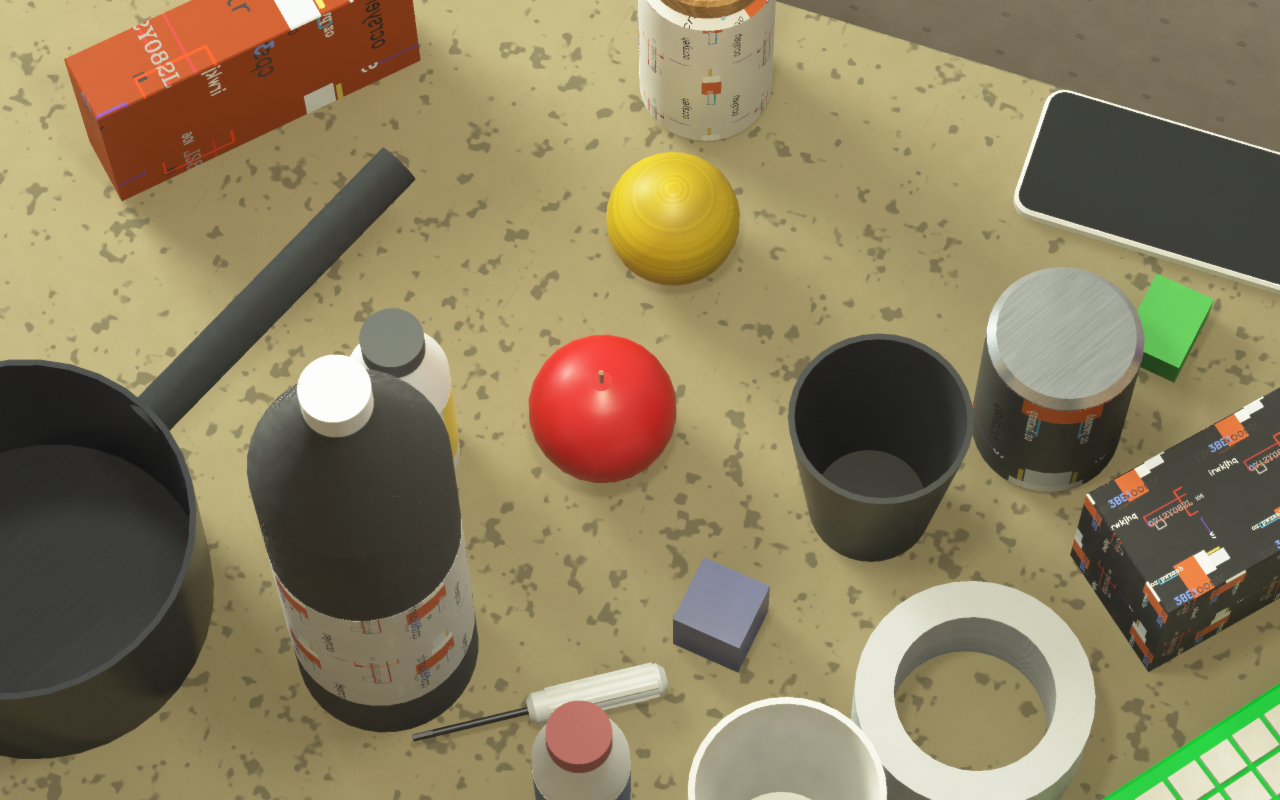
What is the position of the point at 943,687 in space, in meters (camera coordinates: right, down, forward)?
(0.146, 0.138, 1.799)

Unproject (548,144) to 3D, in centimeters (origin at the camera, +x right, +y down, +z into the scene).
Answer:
(-4.7, -13.1, 191.8)

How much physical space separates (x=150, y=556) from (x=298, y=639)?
13.7cm

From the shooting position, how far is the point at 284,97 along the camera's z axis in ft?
6.228

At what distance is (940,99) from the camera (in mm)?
1926

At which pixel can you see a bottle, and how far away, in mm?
(581, 756), 1663 mm

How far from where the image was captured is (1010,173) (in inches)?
75.16

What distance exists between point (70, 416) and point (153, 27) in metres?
0.197

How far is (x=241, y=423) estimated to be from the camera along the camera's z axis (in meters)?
1.857

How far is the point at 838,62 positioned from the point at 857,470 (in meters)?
0.230

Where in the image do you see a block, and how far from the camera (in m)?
[1171, 325], 1.854 m

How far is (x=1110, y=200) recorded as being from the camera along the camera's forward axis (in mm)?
1893

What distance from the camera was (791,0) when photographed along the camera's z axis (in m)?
2.509

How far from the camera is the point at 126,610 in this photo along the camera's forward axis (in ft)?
5.951

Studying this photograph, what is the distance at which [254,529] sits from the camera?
72.23 inches

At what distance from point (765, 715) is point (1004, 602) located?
0.454 feet
